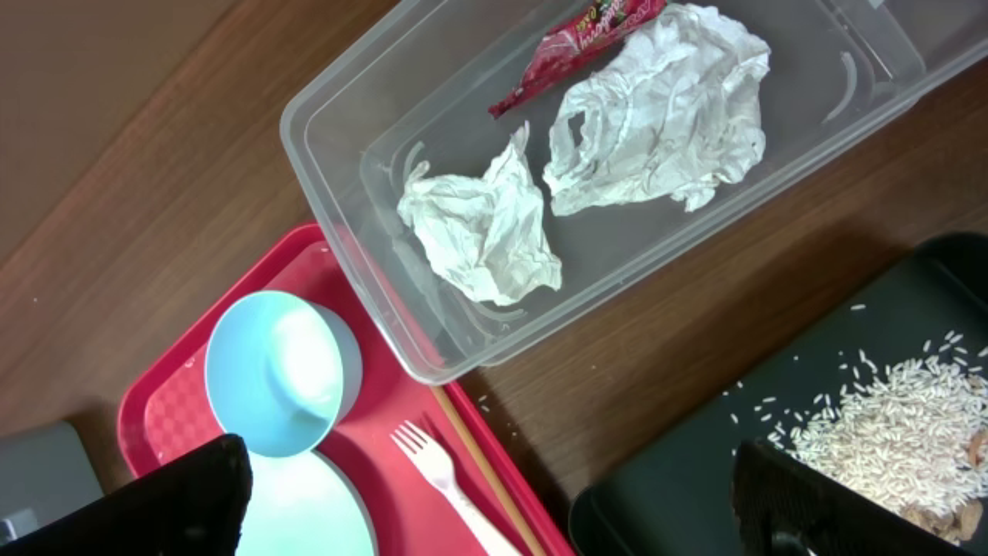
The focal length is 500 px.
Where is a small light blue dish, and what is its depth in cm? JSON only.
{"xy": [283, 352], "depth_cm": 39.9}
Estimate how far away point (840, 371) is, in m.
0.287
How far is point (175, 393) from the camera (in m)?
0.437
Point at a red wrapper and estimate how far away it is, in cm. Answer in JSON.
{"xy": [567, 40], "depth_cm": 32.0}
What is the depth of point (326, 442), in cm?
39.0
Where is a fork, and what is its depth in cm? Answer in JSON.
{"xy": [423, 450], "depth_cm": 35.9}
